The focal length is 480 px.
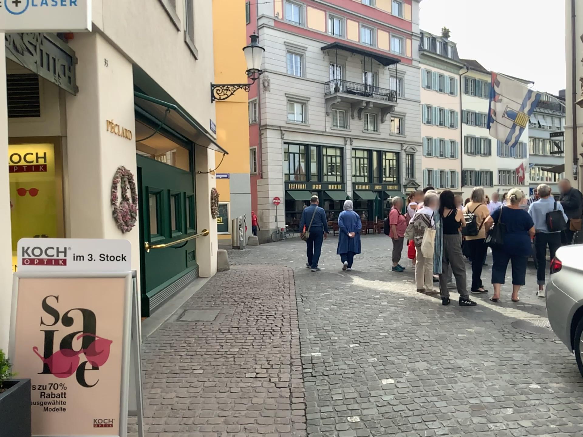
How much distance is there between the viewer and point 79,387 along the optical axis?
2.60 metres

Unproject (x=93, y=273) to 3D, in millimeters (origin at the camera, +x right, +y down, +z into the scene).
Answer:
(-1067, 301, 2652)

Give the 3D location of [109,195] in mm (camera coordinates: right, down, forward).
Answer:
(-1652, -214, 4477)

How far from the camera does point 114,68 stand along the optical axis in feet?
14.9

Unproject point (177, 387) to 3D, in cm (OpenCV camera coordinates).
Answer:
(-89, 137, 391)

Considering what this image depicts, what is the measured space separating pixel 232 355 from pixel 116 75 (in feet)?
9.60

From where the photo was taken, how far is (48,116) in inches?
171

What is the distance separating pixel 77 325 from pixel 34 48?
212cm

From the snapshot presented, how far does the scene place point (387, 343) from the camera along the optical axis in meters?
4.85

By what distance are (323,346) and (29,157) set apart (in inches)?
131

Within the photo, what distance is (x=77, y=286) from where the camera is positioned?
266cm

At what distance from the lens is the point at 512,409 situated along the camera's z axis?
324cm

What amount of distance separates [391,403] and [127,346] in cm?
197

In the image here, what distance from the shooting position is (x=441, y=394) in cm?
357

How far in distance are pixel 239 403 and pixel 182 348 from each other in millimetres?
1492

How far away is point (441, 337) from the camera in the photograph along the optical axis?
16.3 ft

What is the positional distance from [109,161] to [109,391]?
8.30 feet

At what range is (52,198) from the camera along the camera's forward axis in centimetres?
435
